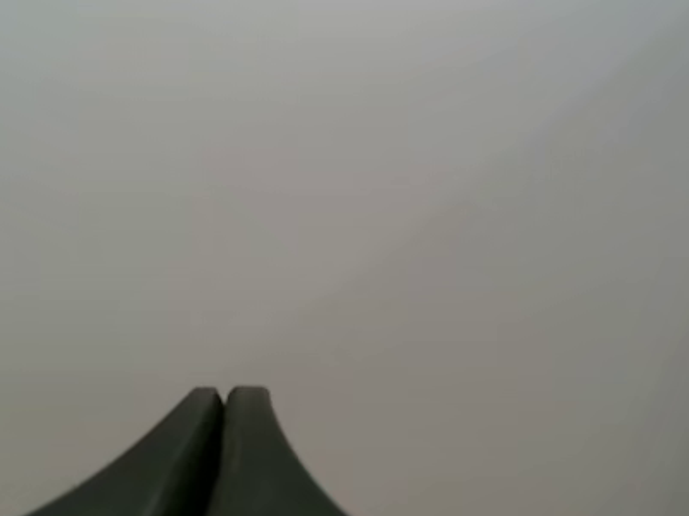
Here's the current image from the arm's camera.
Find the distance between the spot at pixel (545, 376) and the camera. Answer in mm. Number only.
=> 462
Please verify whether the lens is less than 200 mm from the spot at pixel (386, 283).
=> nope
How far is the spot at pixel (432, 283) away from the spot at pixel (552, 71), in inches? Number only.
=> 6.2
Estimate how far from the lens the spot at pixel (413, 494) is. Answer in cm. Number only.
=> 46.8
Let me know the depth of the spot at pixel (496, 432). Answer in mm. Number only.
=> 465
